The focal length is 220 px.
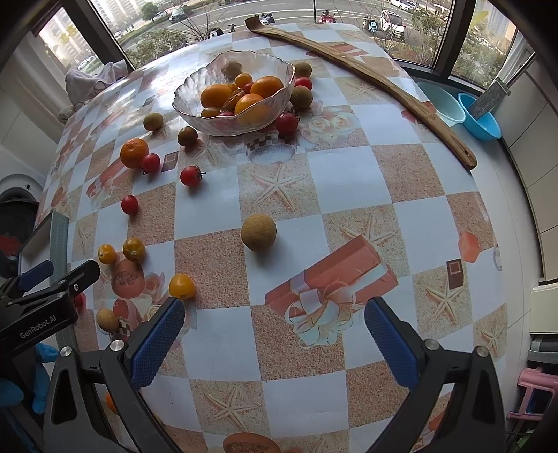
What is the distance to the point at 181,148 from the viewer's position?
21.1 cm

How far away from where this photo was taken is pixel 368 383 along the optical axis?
12.9cm

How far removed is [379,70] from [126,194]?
377mm

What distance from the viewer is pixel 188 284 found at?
0.516ft

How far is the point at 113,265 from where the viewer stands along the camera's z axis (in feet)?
0.610

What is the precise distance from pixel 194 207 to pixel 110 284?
131 millimetres

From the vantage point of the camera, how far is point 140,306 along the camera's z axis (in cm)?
17.0

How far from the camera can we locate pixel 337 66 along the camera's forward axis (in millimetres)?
222

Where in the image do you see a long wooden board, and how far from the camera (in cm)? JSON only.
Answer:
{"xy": [366, 69], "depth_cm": 19.7}

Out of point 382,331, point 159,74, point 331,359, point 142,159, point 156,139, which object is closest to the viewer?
point 382,331

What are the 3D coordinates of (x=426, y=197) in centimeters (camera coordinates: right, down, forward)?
(14.3, -3.9, 16.1)

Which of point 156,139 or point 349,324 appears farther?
point 156,139

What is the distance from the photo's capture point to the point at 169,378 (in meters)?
0.149

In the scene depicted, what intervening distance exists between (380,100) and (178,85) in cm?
29.9

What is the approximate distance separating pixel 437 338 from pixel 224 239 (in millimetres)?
206

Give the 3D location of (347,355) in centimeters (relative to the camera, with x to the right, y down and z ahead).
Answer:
(5.7, 9.0, 13.9)

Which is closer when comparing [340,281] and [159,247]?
[340,281]

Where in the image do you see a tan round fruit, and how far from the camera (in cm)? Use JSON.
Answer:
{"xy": [258, 232], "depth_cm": 14.9}

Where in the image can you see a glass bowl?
[181, 97]

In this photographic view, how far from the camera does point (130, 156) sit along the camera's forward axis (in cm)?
19.1
